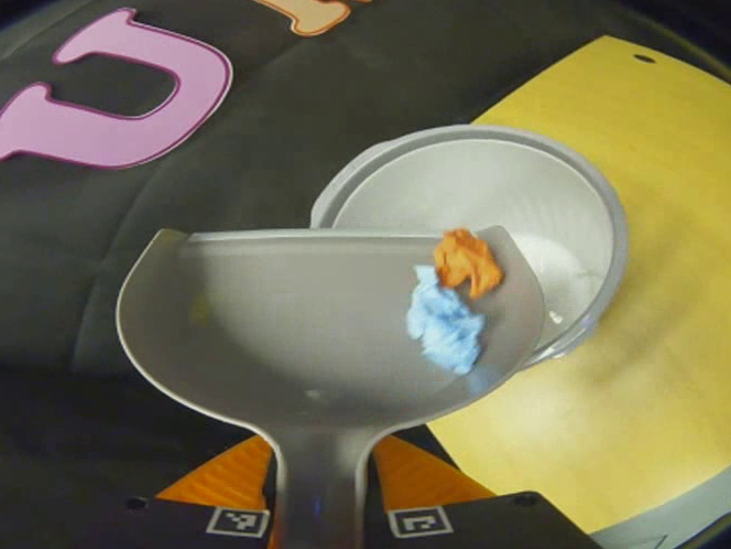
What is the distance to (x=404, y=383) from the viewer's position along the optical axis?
0.448ft

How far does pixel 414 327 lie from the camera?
15.3 centimetres

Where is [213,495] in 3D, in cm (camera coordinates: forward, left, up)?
(6.9, 3.9, -6.6)

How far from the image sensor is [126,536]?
1.58 inches

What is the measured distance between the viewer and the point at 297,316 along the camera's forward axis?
15.6 centimetres

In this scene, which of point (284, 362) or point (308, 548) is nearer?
point (308, 548)

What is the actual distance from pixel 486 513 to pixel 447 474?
0.028 m

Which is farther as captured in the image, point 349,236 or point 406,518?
point 349,236

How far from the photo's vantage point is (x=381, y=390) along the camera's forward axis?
5.29 inches

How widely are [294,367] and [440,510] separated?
0.095m

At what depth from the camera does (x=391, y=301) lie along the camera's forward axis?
0.161 metres

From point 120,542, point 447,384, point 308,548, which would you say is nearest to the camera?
point 120,542

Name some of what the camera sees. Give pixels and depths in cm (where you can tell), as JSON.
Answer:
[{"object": "white garbage bin", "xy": [504, 193]}, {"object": "orange paper wad", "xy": [466, 261]}, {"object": "blue paper wad", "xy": [446, 323]}, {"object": "grey dustpan", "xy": [285, 335], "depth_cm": 15.1}]

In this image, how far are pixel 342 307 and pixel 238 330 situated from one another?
0.162ft

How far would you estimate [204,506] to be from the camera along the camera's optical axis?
58mm

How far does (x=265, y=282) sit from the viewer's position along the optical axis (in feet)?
0.537

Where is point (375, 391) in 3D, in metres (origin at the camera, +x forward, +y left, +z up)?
(0.134, -0.005, -0.053)

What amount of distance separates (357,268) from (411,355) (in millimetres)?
53
